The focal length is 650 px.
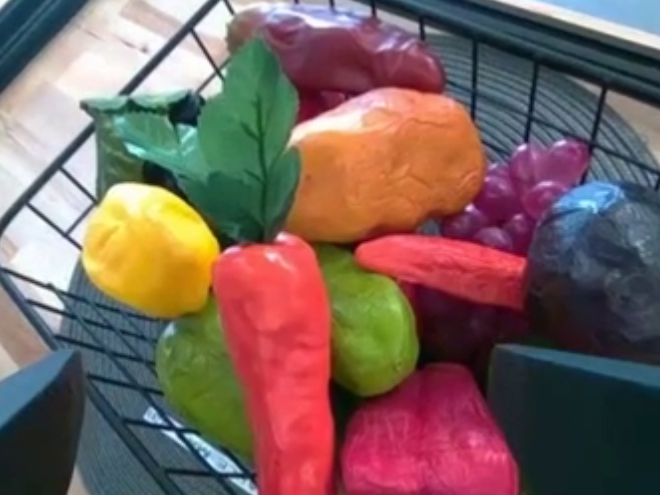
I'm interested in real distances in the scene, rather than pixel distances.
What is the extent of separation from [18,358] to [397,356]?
1.003ft

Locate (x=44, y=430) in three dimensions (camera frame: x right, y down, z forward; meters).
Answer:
(-0.038, 0.025, 0.082)

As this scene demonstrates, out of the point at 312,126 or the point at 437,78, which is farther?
the point at 437,78

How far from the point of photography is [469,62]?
1.419ft

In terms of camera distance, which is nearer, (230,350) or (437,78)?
(230,350)

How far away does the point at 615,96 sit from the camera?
0.396 meters

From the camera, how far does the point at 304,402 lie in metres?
0.220

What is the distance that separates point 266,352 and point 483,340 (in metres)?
0.107

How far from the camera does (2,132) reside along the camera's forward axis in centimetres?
54.4

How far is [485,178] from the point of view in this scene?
28.6 centimetres

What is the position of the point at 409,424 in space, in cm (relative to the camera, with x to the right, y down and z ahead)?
(2.7, 6.3, 23.5)

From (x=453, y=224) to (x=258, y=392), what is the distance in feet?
0.393

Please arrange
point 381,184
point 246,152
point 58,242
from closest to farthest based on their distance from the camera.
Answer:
point 246,152 < point 381,184 < point 58,242

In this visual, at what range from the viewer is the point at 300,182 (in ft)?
0.750

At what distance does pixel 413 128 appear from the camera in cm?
25.8

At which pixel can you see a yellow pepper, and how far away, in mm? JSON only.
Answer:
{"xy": [148, 246], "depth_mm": 250}

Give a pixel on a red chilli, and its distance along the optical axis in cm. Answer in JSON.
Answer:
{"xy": [276, 382], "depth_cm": 21.6}

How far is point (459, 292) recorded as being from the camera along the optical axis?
26.0cm

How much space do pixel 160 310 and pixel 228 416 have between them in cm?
5.1
